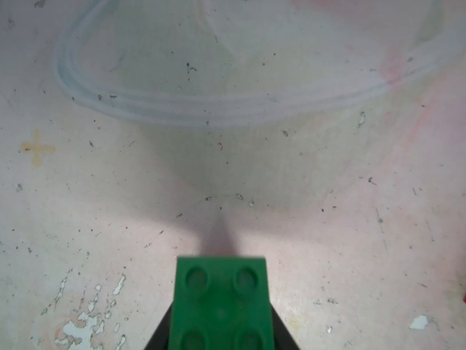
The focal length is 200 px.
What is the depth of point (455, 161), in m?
0.125
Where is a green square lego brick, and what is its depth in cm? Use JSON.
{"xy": [221, 313], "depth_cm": 6.3}
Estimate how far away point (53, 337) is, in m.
0.153
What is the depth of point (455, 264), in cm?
13.1
